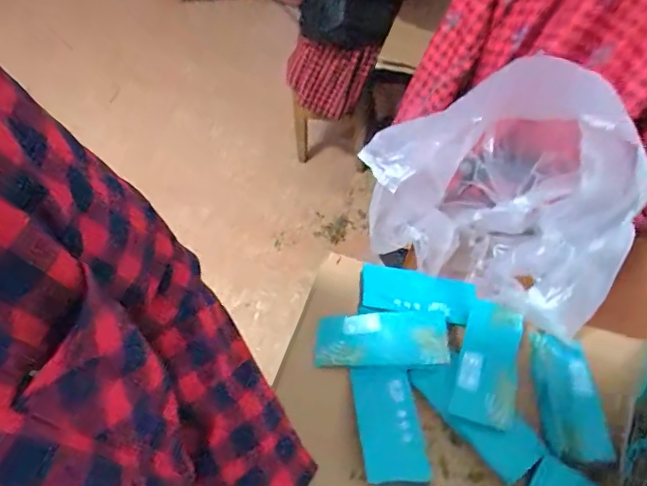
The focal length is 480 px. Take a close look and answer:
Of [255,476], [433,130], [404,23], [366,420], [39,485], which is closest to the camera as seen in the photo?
[39,485]

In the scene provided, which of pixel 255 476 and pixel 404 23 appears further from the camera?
pixel 404 23

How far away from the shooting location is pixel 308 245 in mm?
1367

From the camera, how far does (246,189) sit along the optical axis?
4.982 ft

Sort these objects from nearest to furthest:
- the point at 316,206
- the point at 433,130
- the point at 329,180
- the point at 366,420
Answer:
1. the point at 366,420
2. the point at 433,130
3. the point at 316,206
4. the point at 329,180

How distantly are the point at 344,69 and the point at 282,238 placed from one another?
1.609ft

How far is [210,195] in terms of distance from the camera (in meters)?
1.559

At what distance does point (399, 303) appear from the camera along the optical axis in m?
0.512

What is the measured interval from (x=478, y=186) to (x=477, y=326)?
37.6 centimetres

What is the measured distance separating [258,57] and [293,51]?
0.178 metres

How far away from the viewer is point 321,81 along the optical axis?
1.342 meters

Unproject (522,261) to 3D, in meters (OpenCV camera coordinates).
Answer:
(0.248, 0.023, 0.594)

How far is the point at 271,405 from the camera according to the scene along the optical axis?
39.3 cm

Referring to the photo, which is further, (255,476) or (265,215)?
(265,215)

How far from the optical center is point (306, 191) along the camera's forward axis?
147.3 centimetres

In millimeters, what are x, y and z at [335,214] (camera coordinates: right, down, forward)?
(35, -83, 1399)

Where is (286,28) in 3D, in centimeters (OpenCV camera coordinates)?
(-10.1, -59.1, 131.2)

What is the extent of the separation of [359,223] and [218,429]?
109.0cm

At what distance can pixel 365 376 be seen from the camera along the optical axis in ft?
1.544

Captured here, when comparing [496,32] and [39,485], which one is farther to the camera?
[496,32]

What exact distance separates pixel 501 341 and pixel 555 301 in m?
0.067

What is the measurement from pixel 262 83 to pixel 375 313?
45.37 inches

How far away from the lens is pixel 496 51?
0.837 meters
